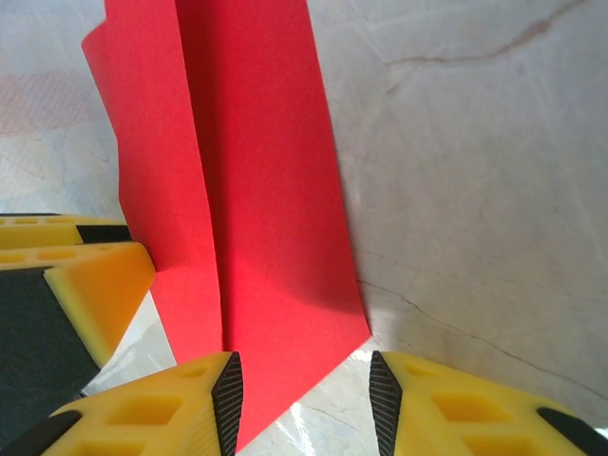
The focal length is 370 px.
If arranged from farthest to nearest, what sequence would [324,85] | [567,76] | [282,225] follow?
[282,225] > [324,85] > [567,76]

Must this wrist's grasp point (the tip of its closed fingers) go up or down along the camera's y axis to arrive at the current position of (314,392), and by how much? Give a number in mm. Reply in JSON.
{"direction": "down", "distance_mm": 20}

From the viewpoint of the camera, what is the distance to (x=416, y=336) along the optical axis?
0.294 ft

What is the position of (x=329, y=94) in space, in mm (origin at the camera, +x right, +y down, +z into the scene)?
(6, -28, 79)

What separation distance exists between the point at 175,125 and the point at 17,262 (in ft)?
0.200

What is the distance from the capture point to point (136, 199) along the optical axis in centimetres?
13.6

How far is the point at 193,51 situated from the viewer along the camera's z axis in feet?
0.314

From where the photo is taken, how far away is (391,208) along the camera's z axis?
80 mm

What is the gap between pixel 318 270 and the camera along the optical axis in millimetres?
99

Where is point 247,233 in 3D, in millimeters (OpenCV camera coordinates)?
(-15, 1, 109)

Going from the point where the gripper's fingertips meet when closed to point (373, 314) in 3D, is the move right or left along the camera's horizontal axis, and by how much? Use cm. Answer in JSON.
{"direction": "right", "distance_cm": 1.8}

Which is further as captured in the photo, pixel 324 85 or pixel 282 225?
pixel 282 225

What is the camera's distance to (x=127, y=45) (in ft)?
0.357

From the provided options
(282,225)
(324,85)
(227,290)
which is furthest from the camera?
(227,290)

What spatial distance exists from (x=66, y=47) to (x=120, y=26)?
45 millimetres

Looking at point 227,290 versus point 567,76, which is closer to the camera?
point 567,76

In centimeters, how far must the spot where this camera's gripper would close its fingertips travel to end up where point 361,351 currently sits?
1.9

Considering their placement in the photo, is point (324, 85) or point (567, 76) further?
point (324, 85)

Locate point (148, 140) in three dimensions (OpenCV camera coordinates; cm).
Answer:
(-4.9, -2.9, 12.1)

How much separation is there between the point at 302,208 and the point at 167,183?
5.2cm

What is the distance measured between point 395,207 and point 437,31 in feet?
0.110

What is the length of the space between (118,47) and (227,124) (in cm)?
4.7

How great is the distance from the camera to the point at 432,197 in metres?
0.073

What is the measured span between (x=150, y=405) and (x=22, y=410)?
0.062 meters

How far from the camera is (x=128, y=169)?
135 mm

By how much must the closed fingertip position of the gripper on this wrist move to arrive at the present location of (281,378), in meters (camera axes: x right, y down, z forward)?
(-0.008, 0.017, 0.038)

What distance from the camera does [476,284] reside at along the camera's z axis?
0.246 ft
